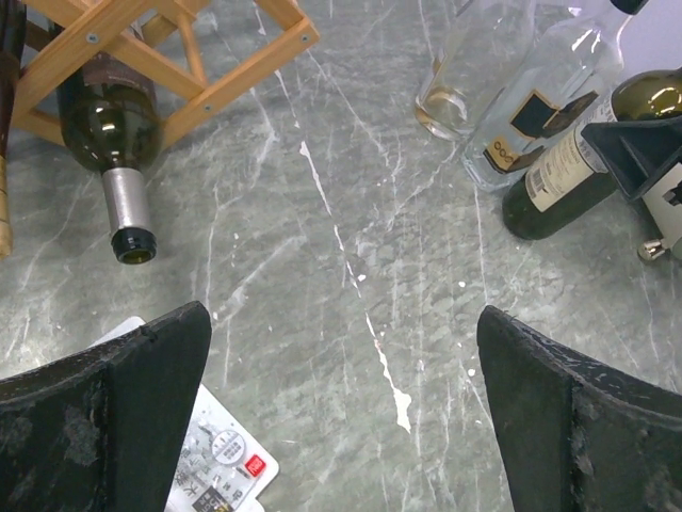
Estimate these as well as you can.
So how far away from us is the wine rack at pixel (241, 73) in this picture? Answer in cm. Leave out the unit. 38.3
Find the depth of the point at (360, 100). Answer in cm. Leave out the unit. 57.9
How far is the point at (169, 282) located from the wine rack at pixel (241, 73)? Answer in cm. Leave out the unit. 18.9
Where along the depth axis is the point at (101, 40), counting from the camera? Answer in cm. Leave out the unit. 31.9
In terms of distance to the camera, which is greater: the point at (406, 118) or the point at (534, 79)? point at (406, 118)
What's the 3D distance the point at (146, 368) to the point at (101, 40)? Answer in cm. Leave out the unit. 29.8
